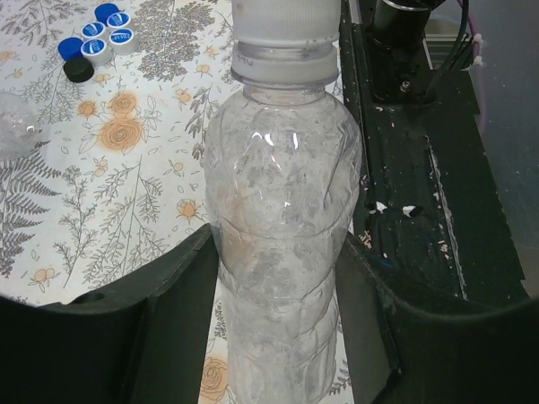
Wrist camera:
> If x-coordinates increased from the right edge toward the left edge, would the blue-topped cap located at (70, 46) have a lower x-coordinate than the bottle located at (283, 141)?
No
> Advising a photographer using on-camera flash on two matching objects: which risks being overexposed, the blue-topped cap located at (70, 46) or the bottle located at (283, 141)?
The bottle
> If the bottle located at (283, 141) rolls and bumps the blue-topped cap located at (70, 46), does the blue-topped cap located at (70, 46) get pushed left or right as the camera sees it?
Left
